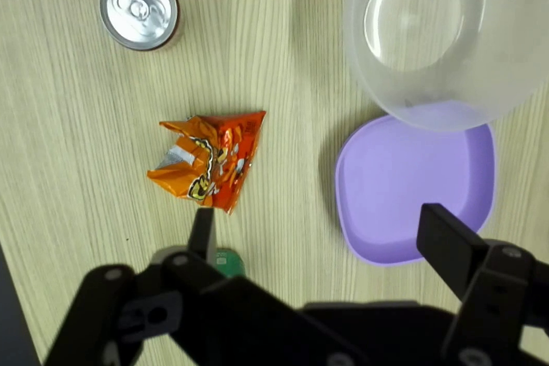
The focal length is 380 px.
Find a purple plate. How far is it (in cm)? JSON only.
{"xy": [409, 166], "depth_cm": 44.1}
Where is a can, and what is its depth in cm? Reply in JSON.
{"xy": [140, 17], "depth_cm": 26.9}
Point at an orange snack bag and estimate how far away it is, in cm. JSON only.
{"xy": [199, 172], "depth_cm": 36.5}
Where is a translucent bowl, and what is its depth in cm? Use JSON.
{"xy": [453, 54], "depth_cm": 40.7}
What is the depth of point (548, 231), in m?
0.50
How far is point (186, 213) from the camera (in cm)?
43.2
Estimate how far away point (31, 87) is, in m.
0.37
